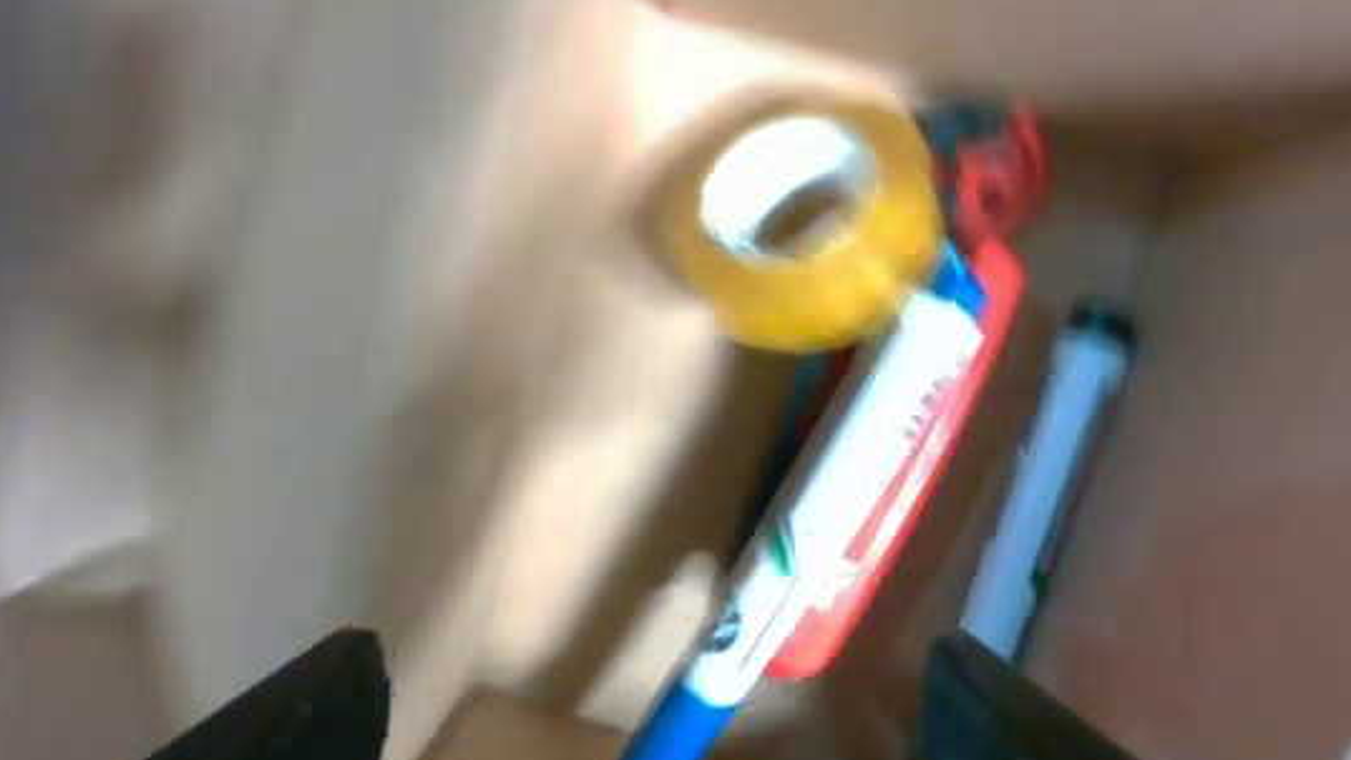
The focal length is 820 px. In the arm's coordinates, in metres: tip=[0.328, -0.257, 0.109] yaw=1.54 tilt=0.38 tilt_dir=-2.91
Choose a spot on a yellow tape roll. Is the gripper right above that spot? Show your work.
Yellow tape roll: at (798, 220)
Spot straight below the gripper: (682, 478)
Offset right in the picture ≈ 0.025 m
Offset up in the picture ≈ 0.063 m
Picture right, in the arm's axes = (cos(yaw), sin(yaw)) = (cos(1.54), sin(1.54)) = (0.031, 1.000)
Picture up, in the arm's axes = (-sin(yaw), cos(yaw)) = (-1.000, 0.031)
Move = offset right * picture right + offset up * picture up = 0.025 * (0.031, 1.000) + 0.063 * (-1.000, 0.031) = (-0.062, 0.027) m
Goal = tip + move = (0.328, -0.257) + (-0.062, 0.027) = (0.266, -0.230) m
Distance to move = sqrt((-0.062)^2 + 0.027^2) = 0.068 m
Lined up (within 0.02 m)? 0.068 >= 0.02, so no
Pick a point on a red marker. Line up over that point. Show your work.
Red marker: at (987, 348)
Spot straight below the gripper: (682, 478)
Offset right in the picture ≈ 0.063 m
Offset up in the picture ≈ 0.036 m
Picture right, in the arm's axes = (cos(yaw), sin(yaw)) = (cos(1.54), sin(1.54)) = (0.031, 1.000)
Picture up, in the arm's axes = (-sin(yaw), cos(yaw)) = (-1.000, 0.031)
Move = offset right * picture right + offset up * picture up = 0.063 * (0.031, 1.000) + 0.036 * (-1.000, 0.031) = (-0.034, 0.064) m
Goal = tip + move = (0.328, -0.257) + (-0.034, 0.064) = (0.294, -0.193) m
Distance to move = sqrt((-0.034)^2 + 0.064^2) = 0.072 m
Lined up to begin with (within 0.02 m)? 0.072 >= 0.02, so no
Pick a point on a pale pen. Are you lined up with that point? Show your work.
Pale pen: at (1037, 486)
Spot straight below the gripper: (682, 478)
Offset right in the picture ≈ 0.083 m
Offset up in the picture ≈ 0.004 m
Picture right, in the arm's axes = (cos(yaw), sin(yaw)) = (cos(1.54), sin(1.54)) = (0.031, 1.000)
Picture up, in the arm's axes = (-sin(yaw), cos(yaw)) = (-1.000, 0.031)
Move = offset right * picture right + offset up * picture up = 0.083 * (0.031, 1.000) + 0.004 * (-1.000, 0.031) = (-0.001, 0.083) m
Goal = tip + move = (0.328, -0.257) + (-0.001, 0.083) = (0.327, -0.174) m
Distance to move = sqrt((-0.001)^2 + 0.083^2) = 0.083 m
Lined up (within 0.02 m)? 0.083 >= 0.02, so no
